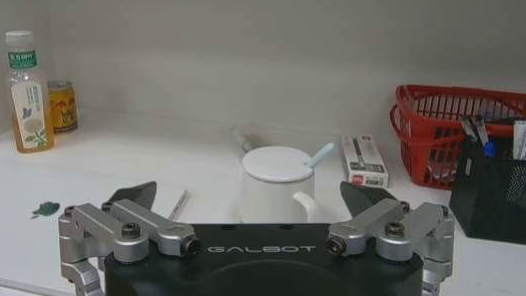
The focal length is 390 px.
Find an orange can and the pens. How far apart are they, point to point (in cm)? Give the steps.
Orange can: pixel (62, 106), depth ~ 72.7 cm
Pens: pixel (483, 133), depth ~ 49.8 cm
Offset across the image ~ 63.4 cm
Depth offset = 72.7 - 49.8 = 22.9 cm
Distance = sqrt(offset across the image**2 + depth offset**2) = sqrt(63.4**2 + 22.9**2) = 67.4 cm
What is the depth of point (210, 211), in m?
0.521
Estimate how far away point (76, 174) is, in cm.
58.6
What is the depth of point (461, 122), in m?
0.504
